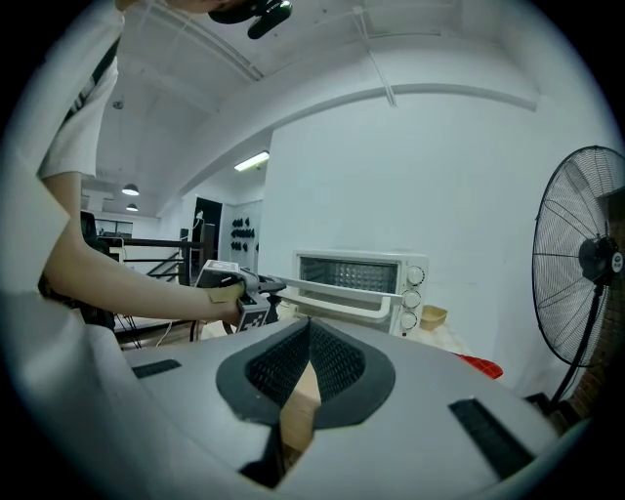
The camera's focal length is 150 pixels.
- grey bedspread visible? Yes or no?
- no
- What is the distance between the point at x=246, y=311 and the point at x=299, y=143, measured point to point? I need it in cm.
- 119.3 centimeters
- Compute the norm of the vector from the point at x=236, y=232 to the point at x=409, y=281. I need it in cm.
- 480.9 centimeters
